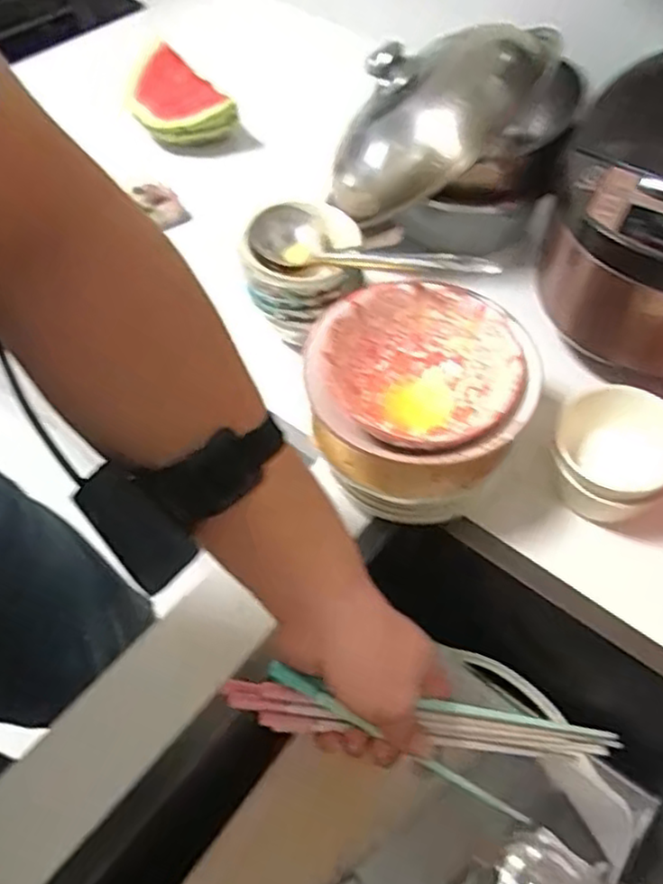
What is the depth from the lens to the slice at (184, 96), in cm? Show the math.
Edges: (143, 62), (231, 137)
True size across the line of sight ~ 15.5 cm
Size in the image = sqrt((231 - 143)**2 + (137 - 62)**2) = 116 px
Focal length ~ 690 px
Distance = focal length * true size / size in the image = 690 * 15.5 / 116 = 92.2 cm
